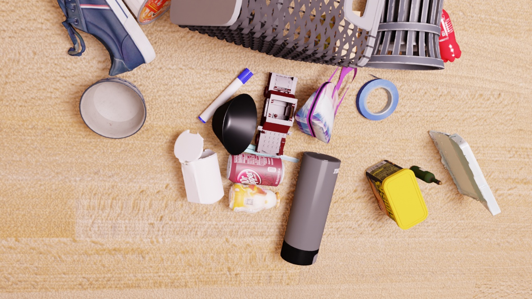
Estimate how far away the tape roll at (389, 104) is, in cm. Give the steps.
Opposite edges: (373, 75), (373, 120)
Physical size across the line of sight: about 10.0 cm
Size in pixels = 120 - 75 = 45 px
Focal length: about 380 px
Depth = focal length * physical size / size in pixels = 380 * 10.0 / 45 = 84.4 cm
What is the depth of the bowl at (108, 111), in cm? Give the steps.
Opposite edges: (79, 109), (146, 109)
Physical size across the line of sight: about 12.7 cm
Size in pixels = 146 - 79 = 67 px
Depth = focal length * physical size / size in pixels = 380 * 12.7 / 67 = 72.0 cm
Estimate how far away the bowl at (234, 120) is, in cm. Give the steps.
Opposite edges: (237, 95), (237, 154)
Physical size across the line of sight: about 11.9 cm
Size in pixels = 154 - 95 = 59 px
Depth = focal length * physical size / size in pixels = 380 * 11.9 / 59 = 76.6 cm
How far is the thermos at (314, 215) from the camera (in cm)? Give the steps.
Opposite edges: (323, 153), (298, 265)
Physical size across the line of sight: about 25.1 cm
Size in pixels = sqrt((323 - 298)^2 + (265 - 153)^2) = 115 px
Depth = focal length * physical size / size in pixels = 380 * 25.1 / 115 = 82.9 cm
